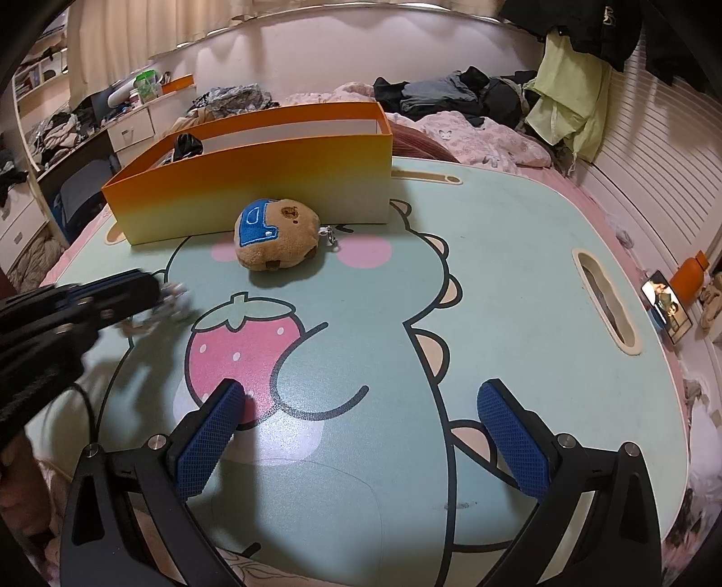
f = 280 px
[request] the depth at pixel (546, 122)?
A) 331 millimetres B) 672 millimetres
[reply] B) 672 millimetres
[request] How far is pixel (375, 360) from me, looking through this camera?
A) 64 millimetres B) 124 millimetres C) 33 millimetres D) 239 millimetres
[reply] B) 124 millimetres
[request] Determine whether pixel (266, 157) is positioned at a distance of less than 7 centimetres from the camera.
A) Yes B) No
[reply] B) No
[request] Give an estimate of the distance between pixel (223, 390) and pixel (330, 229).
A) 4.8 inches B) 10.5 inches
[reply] A) 4.8 inches
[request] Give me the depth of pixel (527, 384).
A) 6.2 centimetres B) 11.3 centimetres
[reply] B) 11.3 centimetres
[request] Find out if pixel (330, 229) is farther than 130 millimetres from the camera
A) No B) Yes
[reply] B) Yes
